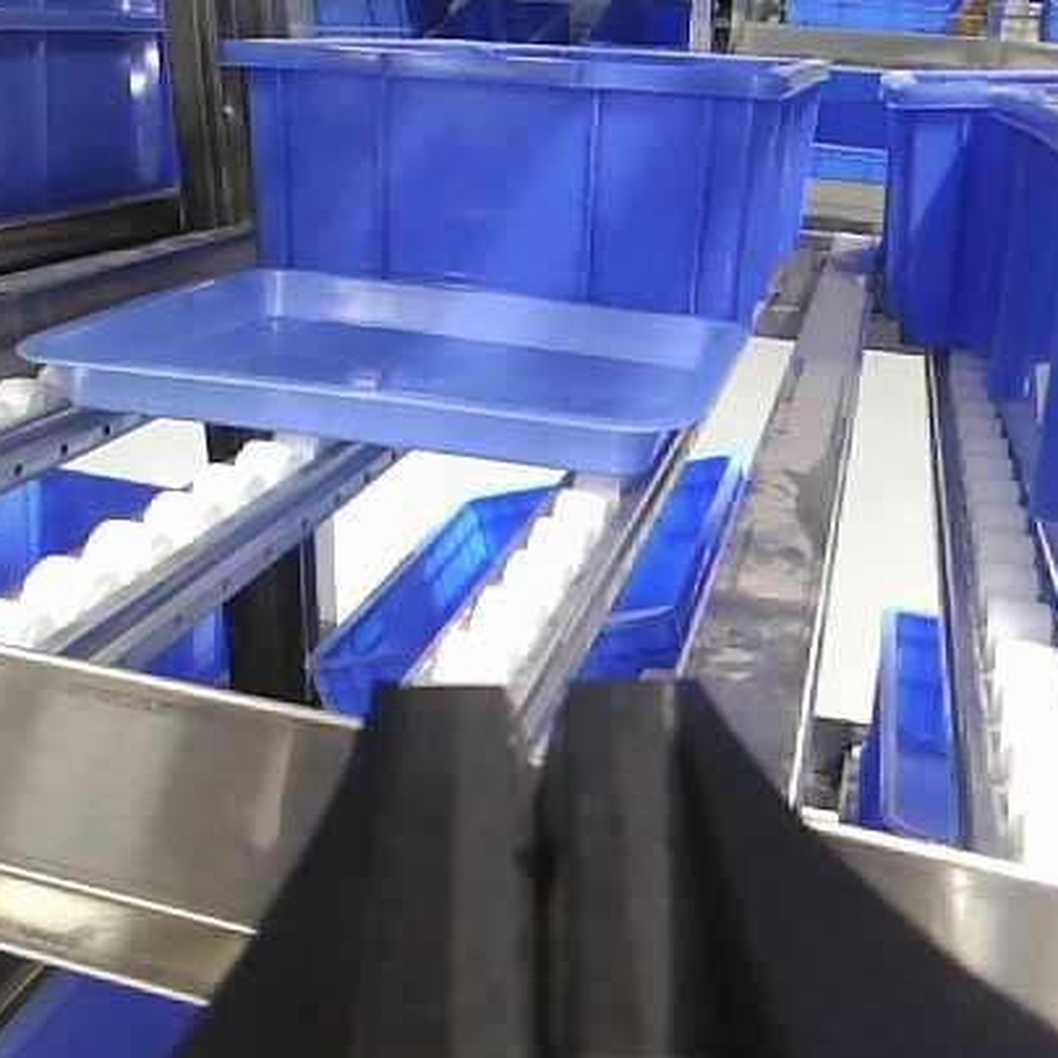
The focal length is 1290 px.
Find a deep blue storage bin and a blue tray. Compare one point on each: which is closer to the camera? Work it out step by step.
Deep blue storage bin: pixel (515, 176), depth ≈ 82.2 cm
Blue tray: pixel (385, 356), depth ≈ 74.7 cm
Comparison: 74.7 < 82.2
Closer: blue tray
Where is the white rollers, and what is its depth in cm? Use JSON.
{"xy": [113, 552], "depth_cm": 47.4}
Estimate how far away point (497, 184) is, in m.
0.827
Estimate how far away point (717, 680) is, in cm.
37.0
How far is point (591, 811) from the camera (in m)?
0.096
